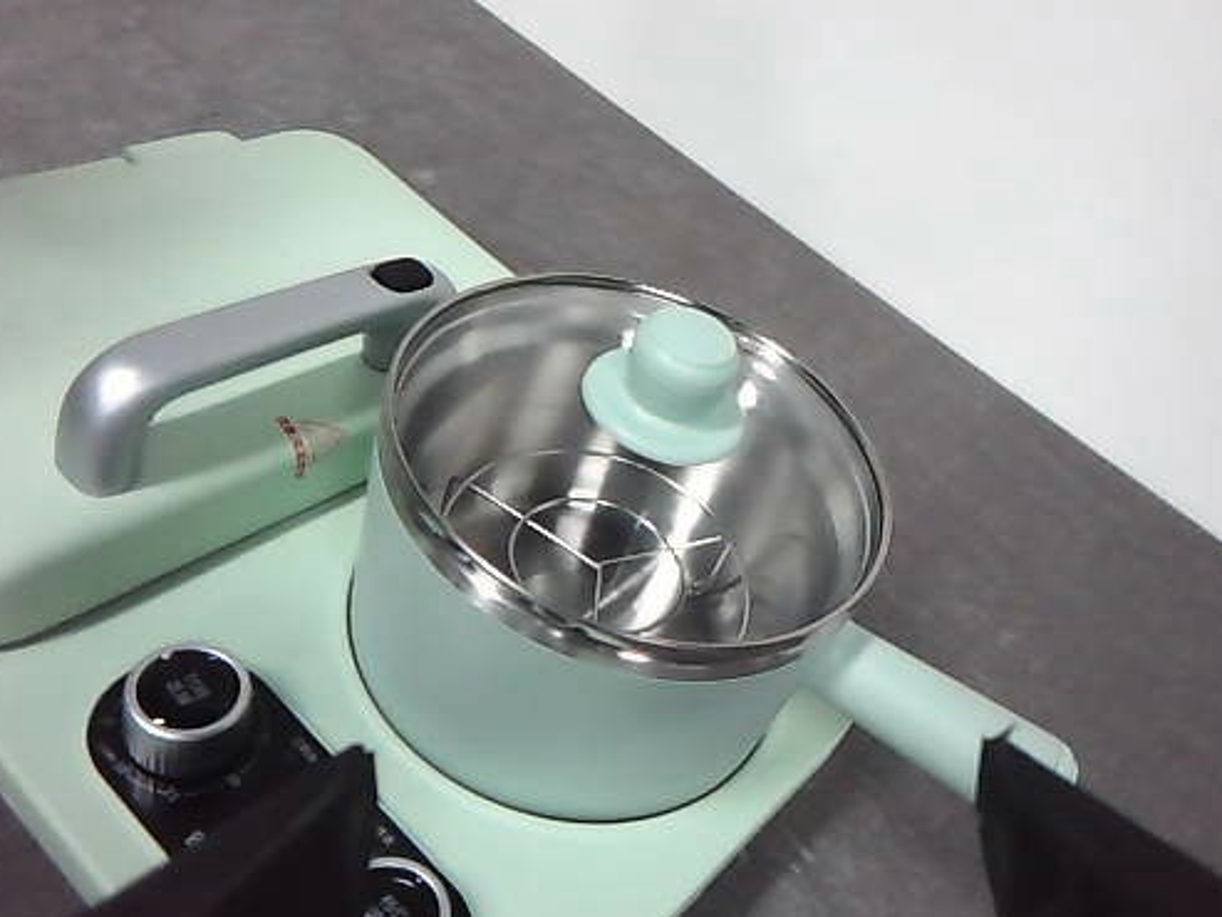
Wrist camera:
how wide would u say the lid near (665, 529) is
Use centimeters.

around 10.4 centimeters

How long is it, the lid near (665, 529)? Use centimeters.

around 15.1 centimeters

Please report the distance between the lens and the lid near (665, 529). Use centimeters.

around 39.8 centimeters

